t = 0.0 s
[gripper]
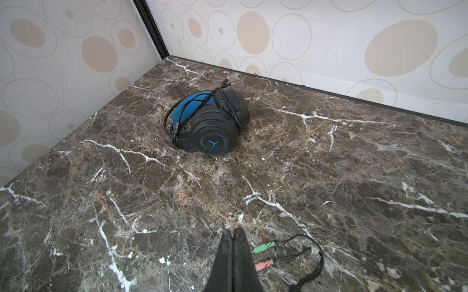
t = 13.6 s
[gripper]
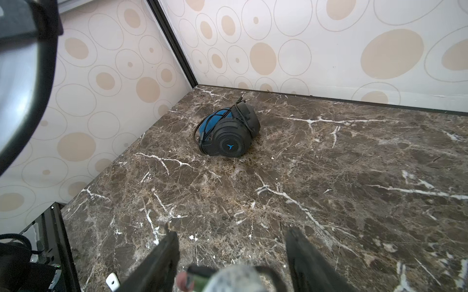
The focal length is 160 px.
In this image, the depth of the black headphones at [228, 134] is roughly 0.393 metres.
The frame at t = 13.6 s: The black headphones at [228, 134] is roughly 0.177 metres across.
